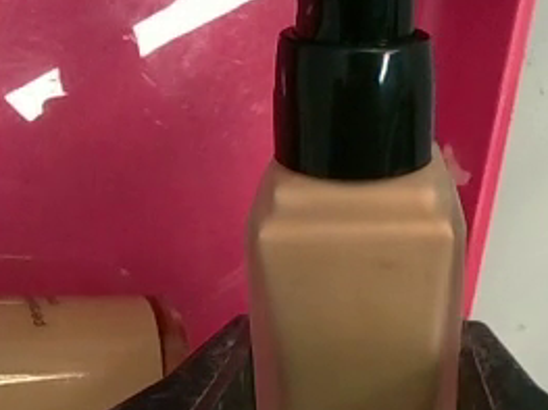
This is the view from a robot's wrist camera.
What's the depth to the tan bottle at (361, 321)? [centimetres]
12.0 cm
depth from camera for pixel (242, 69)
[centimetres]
19.0 cm
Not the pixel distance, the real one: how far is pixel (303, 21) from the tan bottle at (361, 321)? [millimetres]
44 mm
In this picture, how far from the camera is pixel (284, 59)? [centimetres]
11.9 cm
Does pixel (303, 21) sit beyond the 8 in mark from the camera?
No
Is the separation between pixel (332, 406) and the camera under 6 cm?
No
